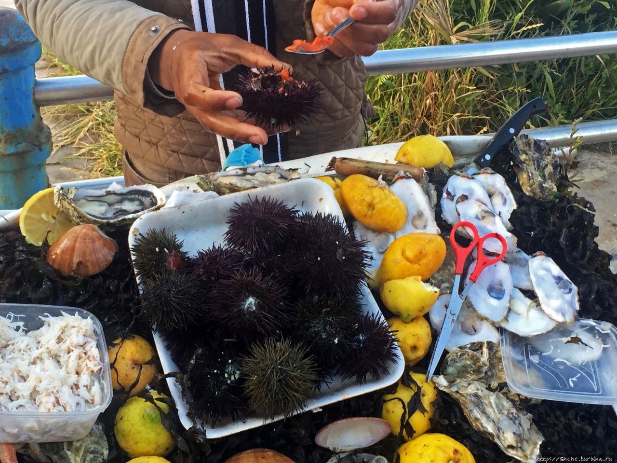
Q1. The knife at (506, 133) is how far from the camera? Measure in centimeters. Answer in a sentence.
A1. The distance between the lens and the knife at (506, 133) is 121.2 cm.

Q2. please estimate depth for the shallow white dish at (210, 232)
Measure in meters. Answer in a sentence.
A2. Relative to the camera, the shallow white dish at (210, 232) sits at a depth of 1.052 m.

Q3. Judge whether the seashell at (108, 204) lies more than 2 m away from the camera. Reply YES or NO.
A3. NO

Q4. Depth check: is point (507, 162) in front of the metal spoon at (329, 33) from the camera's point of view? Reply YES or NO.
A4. NO

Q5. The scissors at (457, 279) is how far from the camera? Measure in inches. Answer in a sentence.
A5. From the lens, the scissors at (457, 279) is about 39.7 in away.

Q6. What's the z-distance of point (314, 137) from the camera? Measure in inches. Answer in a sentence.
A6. Point (314, 137) lies at roughly 53.6 in from the camera.

